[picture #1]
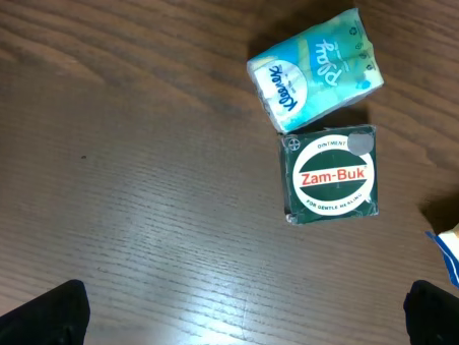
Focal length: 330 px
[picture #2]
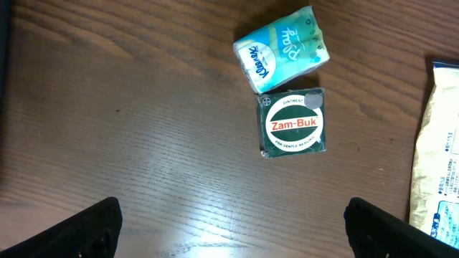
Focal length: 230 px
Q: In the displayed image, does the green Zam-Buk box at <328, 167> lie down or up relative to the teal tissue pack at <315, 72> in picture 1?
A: down
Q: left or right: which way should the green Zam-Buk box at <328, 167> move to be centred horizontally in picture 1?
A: left
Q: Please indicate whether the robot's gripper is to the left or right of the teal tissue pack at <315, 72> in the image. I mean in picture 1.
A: left
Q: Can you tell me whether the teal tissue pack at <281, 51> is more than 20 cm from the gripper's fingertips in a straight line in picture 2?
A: no
